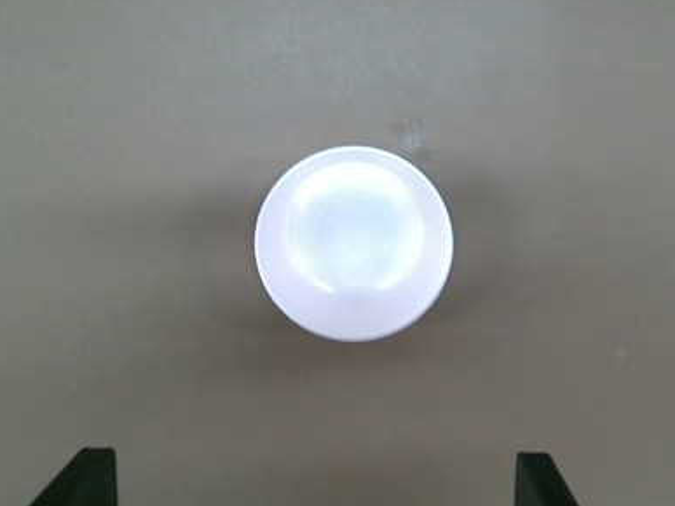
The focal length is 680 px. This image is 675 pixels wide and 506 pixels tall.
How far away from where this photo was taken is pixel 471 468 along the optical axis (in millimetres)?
495

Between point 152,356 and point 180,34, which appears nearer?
point 180,34

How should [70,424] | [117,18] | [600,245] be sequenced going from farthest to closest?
1. [70,424]
2. [600,245]
3. [117,18]

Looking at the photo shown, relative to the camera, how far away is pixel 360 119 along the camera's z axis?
441mm

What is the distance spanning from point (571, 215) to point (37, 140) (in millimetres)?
359

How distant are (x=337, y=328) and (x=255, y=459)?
0.124m

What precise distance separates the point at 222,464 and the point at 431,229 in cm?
22.6

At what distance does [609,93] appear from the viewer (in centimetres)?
43.4

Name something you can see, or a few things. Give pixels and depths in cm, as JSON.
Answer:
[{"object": "pink bowl", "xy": [353, 245], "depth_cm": 45.8}]

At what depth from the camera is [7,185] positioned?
1.487 feet

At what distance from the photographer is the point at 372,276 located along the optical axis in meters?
0.459

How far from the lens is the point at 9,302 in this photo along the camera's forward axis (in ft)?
1.546

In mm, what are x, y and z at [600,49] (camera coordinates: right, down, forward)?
(172, -133, 428)

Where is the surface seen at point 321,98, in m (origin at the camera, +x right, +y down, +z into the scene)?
(-0.010, -0.101, 0.438)

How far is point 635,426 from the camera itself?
1.595 ft

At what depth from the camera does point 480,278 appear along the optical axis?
18.28 inches

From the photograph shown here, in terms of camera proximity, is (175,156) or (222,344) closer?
(175,156)

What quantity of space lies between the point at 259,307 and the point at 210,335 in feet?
0.130
